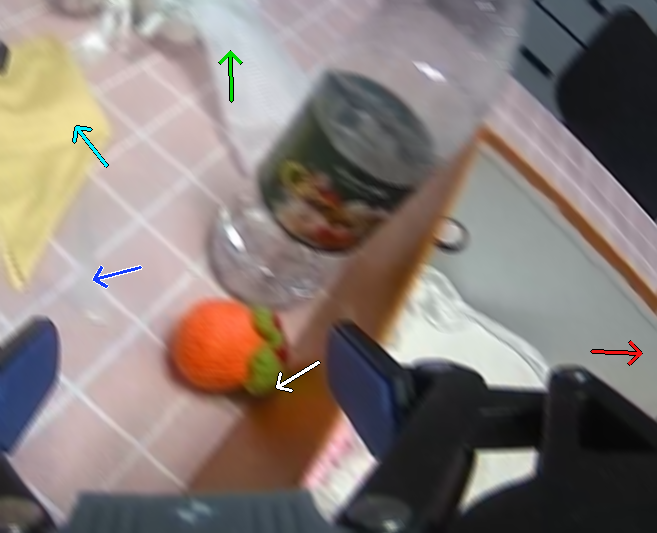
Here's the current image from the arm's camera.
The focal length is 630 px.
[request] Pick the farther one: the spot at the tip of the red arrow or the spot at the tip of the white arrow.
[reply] The spot at the tip of the red arrow.
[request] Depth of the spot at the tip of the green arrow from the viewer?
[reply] 35.4 cm.
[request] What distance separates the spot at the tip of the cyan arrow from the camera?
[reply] 31.1 cm.
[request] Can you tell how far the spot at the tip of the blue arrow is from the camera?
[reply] 28.0 cm.
